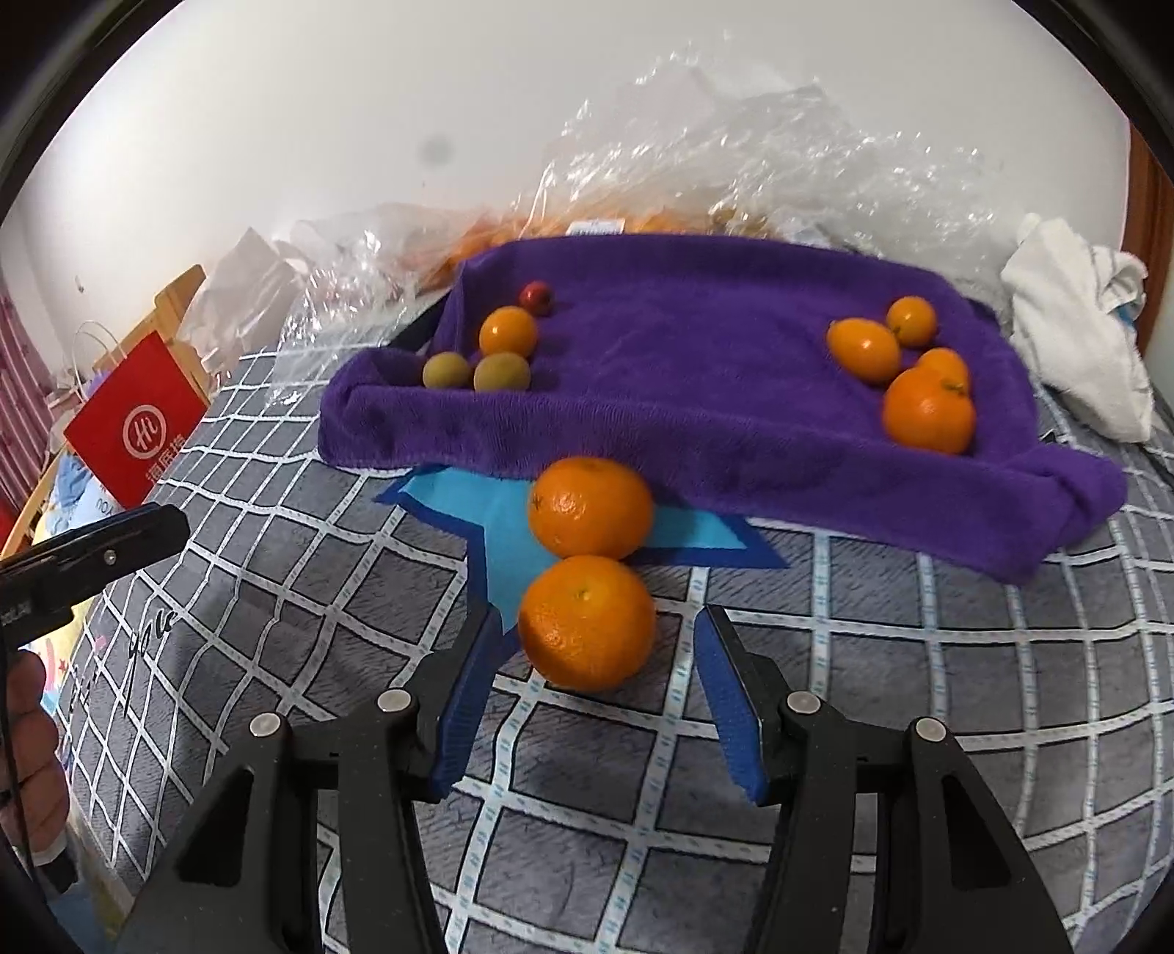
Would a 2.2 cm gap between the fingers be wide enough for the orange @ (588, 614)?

no

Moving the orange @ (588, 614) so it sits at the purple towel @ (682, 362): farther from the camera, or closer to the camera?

farther

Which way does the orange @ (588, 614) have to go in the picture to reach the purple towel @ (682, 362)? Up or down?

up

